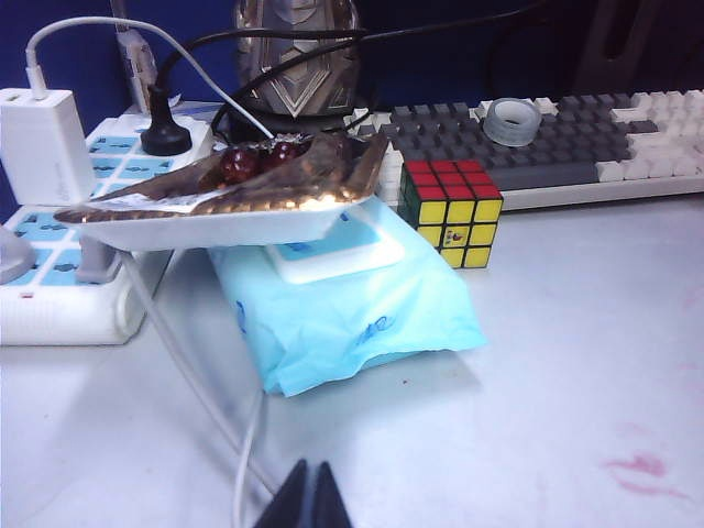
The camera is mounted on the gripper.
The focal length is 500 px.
Prompt: In image terms, which way, left or right, should the gripper shift to go from the colour cube located at (x=451, y=202) over to the light-blue tissue pack?
Response: left

Prompt: From the camera's view, is it untrue that the colour cube located at (x=451, y=202) is not to the left of the light-blue tissue pack?
Response: no

